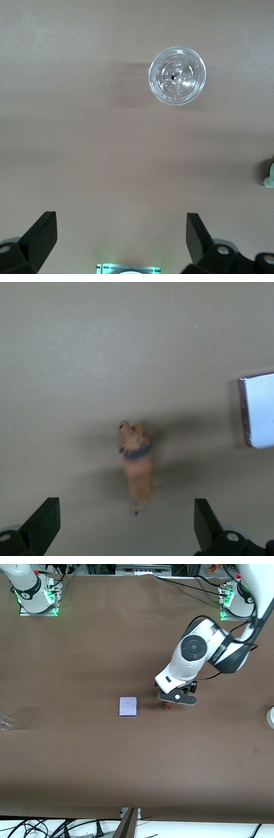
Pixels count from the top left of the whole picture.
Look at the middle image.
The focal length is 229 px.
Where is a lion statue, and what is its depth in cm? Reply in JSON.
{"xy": [137, 465], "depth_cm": 22.7}
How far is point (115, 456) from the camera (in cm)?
27.8
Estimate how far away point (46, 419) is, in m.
0.27
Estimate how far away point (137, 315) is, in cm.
25.6
